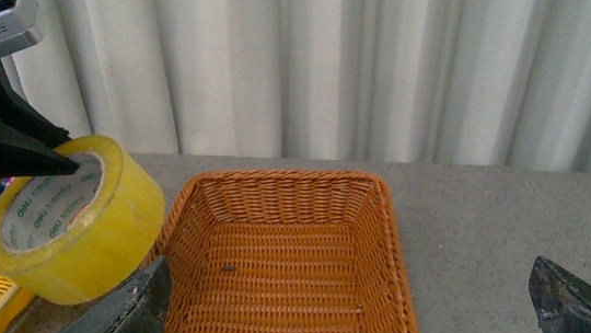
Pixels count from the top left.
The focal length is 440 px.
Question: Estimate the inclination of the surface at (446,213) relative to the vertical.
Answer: Approx. 90 degrees

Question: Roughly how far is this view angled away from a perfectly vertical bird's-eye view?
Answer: Approx. 61 degrees

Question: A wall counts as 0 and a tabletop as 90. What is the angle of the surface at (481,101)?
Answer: Approx. 3 degrees

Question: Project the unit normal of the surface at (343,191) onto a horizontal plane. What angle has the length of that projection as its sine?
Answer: Approx. 76 degrees

